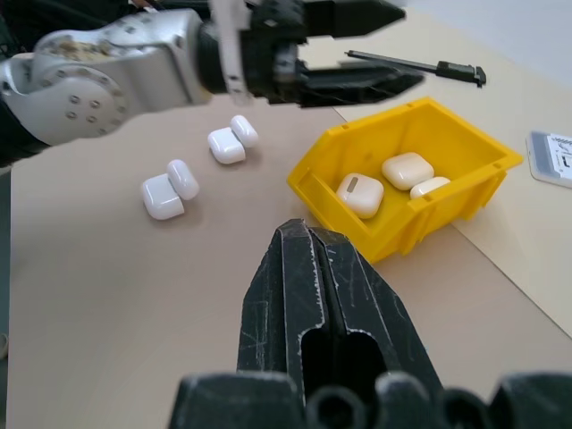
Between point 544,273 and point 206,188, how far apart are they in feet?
1.037

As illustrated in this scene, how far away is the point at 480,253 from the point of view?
0.316 m

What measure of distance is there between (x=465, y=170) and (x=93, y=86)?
12.55 inches

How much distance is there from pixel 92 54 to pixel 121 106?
0.106 ft

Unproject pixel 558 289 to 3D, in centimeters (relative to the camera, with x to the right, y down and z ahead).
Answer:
(23.2, 6.3, 29.4)

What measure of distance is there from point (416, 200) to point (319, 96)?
104 millimetres

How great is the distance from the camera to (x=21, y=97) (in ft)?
0.676

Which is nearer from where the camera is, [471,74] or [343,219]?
[343,219]

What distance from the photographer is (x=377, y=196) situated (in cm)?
32.7

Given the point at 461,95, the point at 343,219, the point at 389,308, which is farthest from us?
the point at 461,95

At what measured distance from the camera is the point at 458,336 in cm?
26.3

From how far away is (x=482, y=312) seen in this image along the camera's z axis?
278mm

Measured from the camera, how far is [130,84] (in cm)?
21.2

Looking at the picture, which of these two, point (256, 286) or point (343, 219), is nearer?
point (256, 286)

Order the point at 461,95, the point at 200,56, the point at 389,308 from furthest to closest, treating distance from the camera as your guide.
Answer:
the point at 461,95
the point at 200,56
the point at 389,308

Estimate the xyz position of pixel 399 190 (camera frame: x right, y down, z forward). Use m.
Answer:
(0.119, -0.024, 0.358)

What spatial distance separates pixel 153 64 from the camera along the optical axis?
0.672 feet

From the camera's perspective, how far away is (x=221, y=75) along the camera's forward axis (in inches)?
8.49

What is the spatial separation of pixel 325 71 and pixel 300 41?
0.074ft

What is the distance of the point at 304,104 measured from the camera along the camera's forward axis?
0.222 metres

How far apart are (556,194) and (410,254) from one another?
199 millimetres

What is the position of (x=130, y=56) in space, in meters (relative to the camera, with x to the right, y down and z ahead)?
(-0.087, -0.090, 0.200)

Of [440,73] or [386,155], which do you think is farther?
[440,73]
